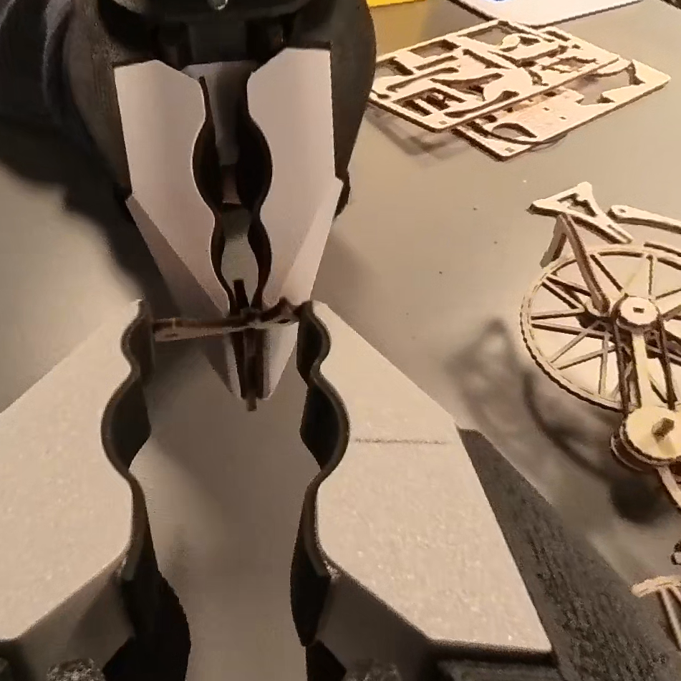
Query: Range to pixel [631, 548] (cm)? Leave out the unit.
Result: 19.6
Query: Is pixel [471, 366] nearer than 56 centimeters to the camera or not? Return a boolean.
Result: true
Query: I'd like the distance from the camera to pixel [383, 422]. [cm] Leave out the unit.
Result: 9.8
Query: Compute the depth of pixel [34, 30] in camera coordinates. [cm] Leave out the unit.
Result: 24.1
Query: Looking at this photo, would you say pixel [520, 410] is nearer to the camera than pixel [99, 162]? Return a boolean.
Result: true
